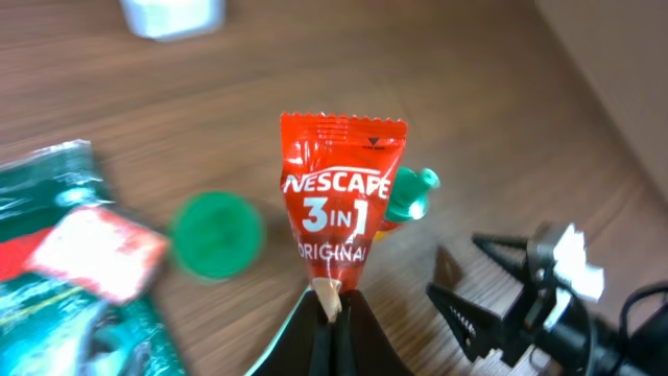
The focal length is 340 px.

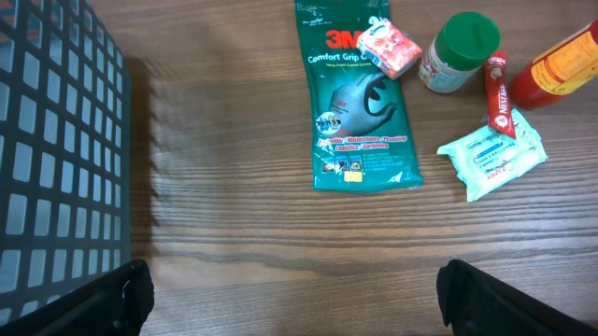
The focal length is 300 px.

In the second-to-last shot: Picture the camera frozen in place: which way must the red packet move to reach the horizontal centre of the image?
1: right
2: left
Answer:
1
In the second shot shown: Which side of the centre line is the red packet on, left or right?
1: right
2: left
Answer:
1
